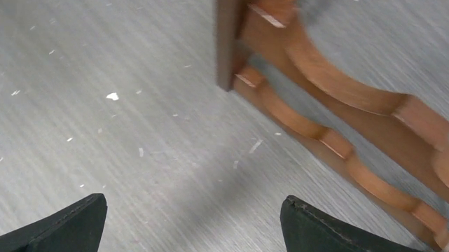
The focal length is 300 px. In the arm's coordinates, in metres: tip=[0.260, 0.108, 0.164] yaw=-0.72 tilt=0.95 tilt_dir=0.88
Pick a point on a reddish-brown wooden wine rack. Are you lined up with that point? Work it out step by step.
Reddish-brown wooden wine rack: pixel (424, 126)
Going straight down, the gripper lands at: (199, 192)
Gap right in the picture: about 0.112 m
Gap up in the picture: about 0.036 m
Picture right, in the arm's axes = (cos(yaw), sin(yaw)) = (cos(-0.72), sin(-0.72)) = (0.752, -0.659)
Picture up, in the arm's axes = (-sin(yaw), cos(yaw)) = (0.659, 0.752)
Move = gap right * picture right + gap up * picture up = 0.112 * (0.752, -0.659) + 0.036 * (0.659, 0.752) = (0.108, -0.047) m
Goal = tip + move = (0.260, 0.108) + (0.108, -0.047) = (0.368, 0.061) m
Length of the move = sqrt(0.108^2 + (-0.047)^2) = 0.118 m
Lined up (within 0.02 m)? 0.118 >= 0.02, so no
